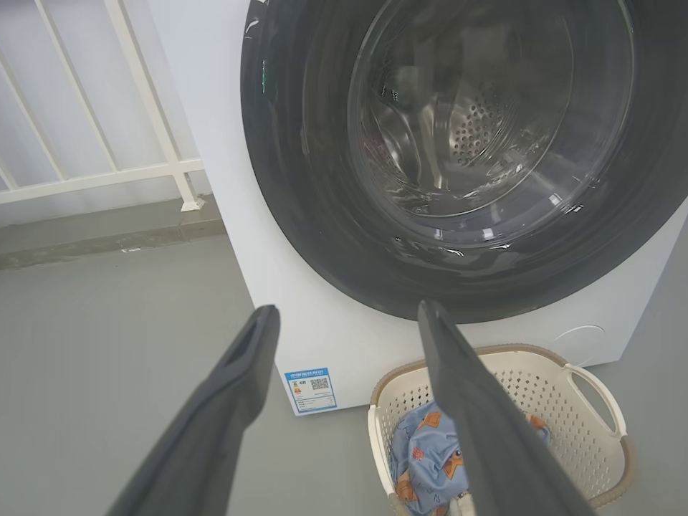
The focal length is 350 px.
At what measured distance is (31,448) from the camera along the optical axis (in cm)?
60.6

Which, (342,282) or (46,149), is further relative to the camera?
(46,149)

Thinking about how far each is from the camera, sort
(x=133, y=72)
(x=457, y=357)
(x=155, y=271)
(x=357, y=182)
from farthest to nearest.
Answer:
(x=155, y=271) > (x=133, y=72) > (x=357, y=182) > (x=457, y=357)

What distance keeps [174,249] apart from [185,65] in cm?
88.3

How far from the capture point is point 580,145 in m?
0.40

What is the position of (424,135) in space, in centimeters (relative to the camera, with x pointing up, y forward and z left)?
(14.6, 41.5, -9.5)

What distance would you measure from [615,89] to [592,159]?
0.08 metres

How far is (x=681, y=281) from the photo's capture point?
29.89 inches

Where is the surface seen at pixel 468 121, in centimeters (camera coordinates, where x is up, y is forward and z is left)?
(16.2, 41.1, -14.7)

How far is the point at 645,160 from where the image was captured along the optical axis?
0.37 meters

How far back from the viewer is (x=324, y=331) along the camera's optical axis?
1.607 feet

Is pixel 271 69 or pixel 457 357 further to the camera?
pixel 271 69

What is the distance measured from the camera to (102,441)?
0.61 metres

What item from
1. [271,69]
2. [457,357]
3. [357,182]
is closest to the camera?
[457,357]

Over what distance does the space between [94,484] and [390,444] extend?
0.47 meters

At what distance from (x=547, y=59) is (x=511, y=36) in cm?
5.0

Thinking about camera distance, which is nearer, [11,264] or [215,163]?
[215,163]

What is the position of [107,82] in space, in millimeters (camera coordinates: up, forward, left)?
(429, 856, 578)

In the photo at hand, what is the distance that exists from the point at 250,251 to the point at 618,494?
1.520ft

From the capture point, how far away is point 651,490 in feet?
1.45

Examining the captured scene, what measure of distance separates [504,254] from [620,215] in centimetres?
14.1

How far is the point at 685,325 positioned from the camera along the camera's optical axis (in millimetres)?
654

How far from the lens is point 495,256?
0.44m
